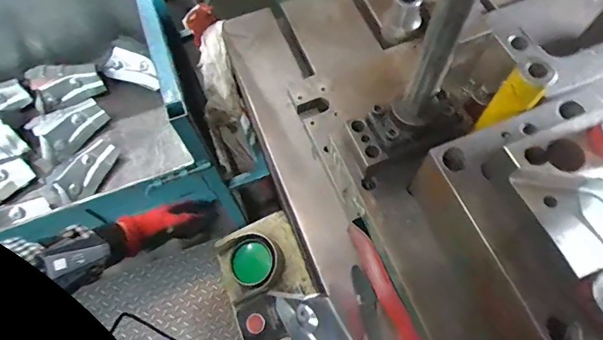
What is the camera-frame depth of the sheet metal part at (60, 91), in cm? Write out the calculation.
Opposite edges: (35, 105), (103, 82)
Real size parallel to the image plane: about 23.1 cm
Size in the image = sqrt((103 - 35)^2 + (105 - 82)^2) = 72 px
Focal length: about 390 px
Distance from the camera = focal length * real size / size in the image = 390 * 23.1 / 72 = 125.1 cm
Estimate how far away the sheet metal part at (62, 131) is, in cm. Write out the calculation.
Opposite edges: (40, 154), (107, 113)
Real size parallel to the image plane: about 23.9 cm
Size in the image = sqrt((107 - 40)^2 + (154 - 113)^2) = 79 px
Distance from the camera = focal length * real size / size in the image = 390 * 23.9 / 79 = 118.0 cm
